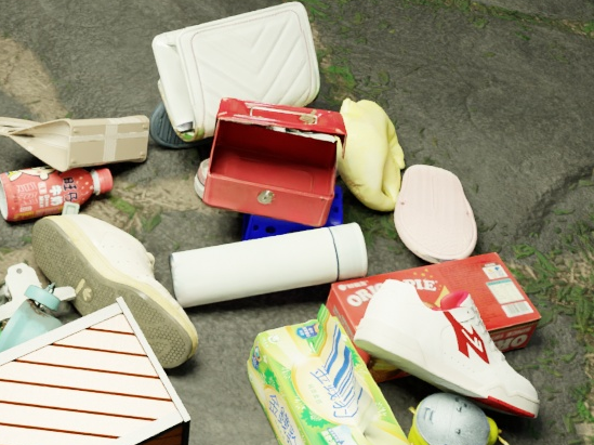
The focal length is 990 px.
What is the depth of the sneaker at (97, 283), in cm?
114.1
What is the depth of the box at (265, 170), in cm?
119.3
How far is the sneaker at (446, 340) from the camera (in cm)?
109.3
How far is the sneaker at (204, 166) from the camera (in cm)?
132.7
